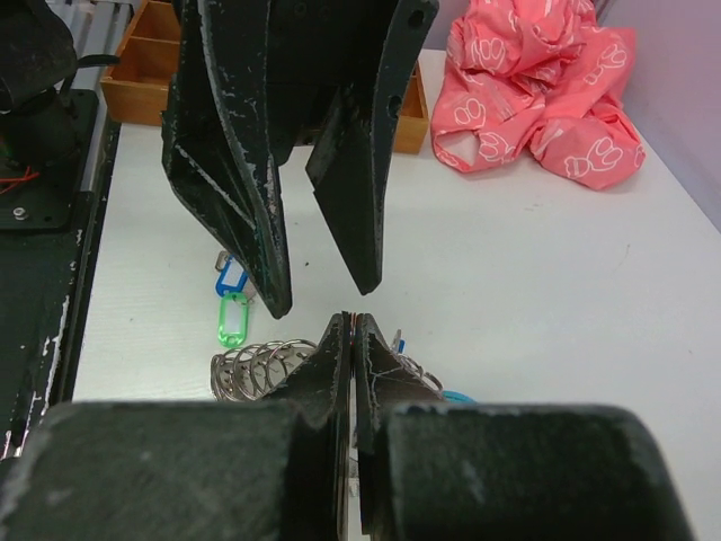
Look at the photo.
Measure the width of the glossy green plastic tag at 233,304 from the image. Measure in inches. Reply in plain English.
Measured across, the glossy green plastic tag at 233,304 comes to 0.9 in.
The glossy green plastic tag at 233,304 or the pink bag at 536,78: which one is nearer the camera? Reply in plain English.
Checking the glossy green plastic tag at 233,304 against the pink bag at 536,78, the one with less depth is the glossy green plastic tag.
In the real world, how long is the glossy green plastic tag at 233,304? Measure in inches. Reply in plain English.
From one end to the other, the glossy green plastic tag at 233,304 is roughly 1.9 in.
